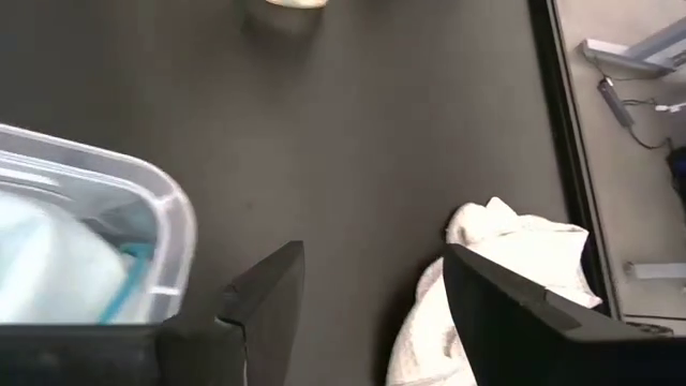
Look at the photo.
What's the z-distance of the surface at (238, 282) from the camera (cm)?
7.4
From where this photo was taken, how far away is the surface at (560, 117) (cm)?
45.4
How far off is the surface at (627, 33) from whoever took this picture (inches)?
82.8
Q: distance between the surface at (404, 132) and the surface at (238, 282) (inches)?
12.8
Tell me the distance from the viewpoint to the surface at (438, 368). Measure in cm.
27.8
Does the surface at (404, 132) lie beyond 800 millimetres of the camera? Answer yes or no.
No.
